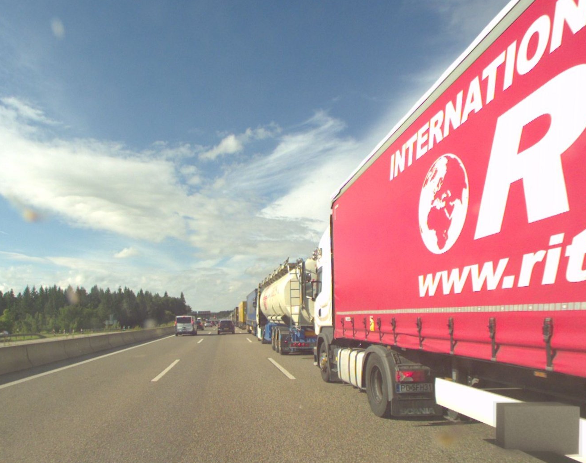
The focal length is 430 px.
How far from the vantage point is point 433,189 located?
519 cm

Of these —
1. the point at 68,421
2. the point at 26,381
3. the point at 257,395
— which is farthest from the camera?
the point at 26,381

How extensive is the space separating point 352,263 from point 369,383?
210cm

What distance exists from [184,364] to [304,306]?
4.89m

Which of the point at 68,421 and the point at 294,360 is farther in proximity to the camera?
the point at 294,360

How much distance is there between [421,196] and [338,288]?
364cm

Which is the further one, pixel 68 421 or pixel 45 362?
pixel 45 362

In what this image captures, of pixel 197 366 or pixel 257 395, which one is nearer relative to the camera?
pixel 257 395

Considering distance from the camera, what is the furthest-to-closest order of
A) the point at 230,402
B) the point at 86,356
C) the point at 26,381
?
1. the point at 86,356
2. the point at 26,381
3. the point at 230,402

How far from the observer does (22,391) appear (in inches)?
324

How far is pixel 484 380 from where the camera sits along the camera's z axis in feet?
17.2

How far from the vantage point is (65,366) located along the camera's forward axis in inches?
527

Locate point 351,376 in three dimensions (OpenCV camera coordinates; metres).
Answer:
(1.08, 2.65, 8.01)

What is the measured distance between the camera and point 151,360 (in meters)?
15.5

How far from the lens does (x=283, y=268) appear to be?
1821cm

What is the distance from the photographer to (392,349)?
6397mm

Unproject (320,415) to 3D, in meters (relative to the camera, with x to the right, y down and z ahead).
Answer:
(0.44, 2.80, 6.49)

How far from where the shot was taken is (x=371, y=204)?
721 centimetres

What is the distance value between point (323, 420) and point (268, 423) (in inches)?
31.7

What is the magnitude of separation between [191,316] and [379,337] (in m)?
35.3

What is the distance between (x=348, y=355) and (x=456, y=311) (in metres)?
4.05

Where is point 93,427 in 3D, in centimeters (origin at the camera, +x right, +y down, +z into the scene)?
(-282, 271, 545)

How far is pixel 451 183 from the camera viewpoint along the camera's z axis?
16.1 feet
